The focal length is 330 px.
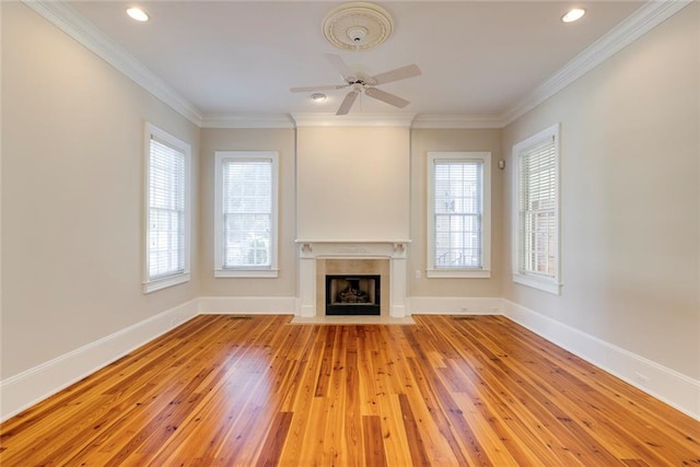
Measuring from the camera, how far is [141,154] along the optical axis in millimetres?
3654

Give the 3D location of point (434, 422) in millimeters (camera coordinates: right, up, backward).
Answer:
(559, -1247, -2176)

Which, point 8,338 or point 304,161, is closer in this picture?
point 8,338

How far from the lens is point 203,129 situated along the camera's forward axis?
507 cm

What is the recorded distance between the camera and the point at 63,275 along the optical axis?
2.65 meters

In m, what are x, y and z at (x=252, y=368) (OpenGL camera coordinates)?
(-0.91, -1.25, -3.06)

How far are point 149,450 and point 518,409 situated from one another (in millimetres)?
2392

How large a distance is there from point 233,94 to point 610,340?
16.0ft

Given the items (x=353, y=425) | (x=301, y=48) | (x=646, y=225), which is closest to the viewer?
(x=353, y=425)

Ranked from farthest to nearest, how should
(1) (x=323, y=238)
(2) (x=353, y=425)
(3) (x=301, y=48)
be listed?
(1) (x=323, y=238) → (3) (x=301, y=48) → (2) (x=353, y=425)

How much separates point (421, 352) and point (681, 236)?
2324 millimetres

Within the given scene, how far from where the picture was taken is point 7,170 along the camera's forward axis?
2213mm

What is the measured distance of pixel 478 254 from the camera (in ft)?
16.9

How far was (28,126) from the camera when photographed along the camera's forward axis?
2.37 meters

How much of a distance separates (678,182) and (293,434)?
10.4 feet

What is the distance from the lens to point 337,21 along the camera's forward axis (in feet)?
8.71

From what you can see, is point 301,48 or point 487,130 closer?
point 301,48

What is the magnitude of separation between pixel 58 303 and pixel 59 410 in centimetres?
80

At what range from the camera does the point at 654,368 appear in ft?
8.36

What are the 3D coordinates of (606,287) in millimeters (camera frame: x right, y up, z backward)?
(2359, -493, -3037)

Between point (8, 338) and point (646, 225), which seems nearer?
point (8, 338)

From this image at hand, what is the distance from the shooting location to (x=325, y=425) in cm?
213

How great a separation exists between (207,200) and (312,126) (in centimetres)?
197
